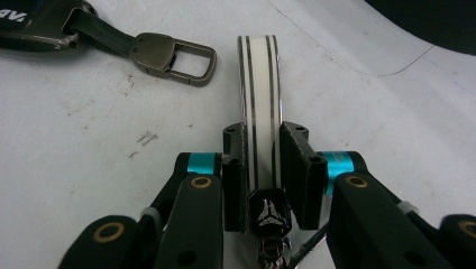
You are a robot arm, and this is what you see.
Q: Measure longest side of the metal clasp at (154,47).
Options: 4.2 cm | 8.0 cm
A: 4.2 cm
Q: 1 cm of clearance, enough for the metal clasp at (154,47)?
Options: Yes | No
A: No
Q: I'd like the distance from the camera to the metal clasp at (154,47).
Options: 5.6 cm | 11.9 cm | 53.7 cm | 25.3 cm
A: 11.9 cm
